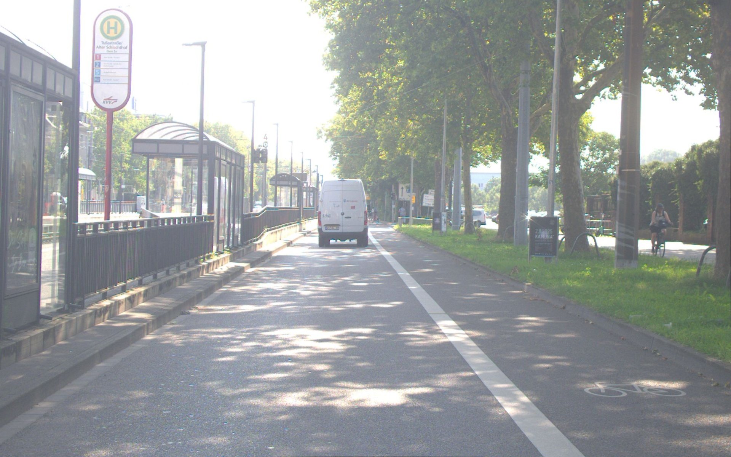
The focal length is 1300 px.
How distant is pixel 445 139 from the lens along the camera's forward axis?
7109cm

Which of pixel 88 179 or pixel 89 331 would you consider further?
pixel 88 179

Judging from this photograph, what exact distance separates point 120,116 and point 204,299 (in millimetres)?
3557

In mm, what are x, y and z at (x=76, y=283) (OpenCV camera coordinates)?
(-3044, 633, 13857)

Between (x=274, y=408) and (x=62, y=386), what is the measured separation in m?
1.88

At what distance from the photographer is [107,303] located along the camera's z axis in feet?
49.8

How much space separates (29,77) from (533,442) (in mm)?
5897

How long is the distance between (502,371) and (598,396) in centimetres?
160

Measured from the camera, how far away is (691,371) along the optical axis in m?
12.0

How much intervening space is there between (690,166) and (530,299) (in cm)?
4019

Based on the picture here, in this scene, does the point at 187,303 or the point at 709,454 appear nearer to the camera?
the point at 709,454

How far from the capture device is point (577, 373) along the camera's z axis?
38.0 ft

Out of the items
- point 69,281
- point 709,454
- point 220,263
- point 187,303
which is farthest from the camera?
point 220,263

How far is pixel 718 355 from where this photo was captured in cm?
1199

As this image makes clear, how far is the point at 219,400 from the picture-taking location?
393 inches

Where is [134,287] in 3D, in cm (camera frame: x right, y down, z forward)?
(-307, 85, 1749)

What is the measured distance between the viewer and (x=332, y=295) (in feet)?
70.5

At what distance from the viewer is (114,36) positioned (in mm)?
17698

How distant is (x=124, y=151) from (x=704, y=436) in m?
10.9

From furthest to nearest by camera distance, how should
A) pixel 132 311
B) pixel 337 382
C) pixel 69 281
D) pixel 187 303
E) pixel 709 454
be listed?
pixel 187 303 → pixel 132 311 → pixel 69 281 → pixel 337 382 → pixel 709 454

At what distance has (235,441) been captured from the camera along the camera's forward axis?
27.3 feet

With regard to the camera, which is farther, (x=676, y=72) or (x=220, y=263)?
(x=676, y=72)

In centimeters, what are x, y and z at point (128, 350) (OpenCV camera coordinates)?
(-239, 128, 1327)
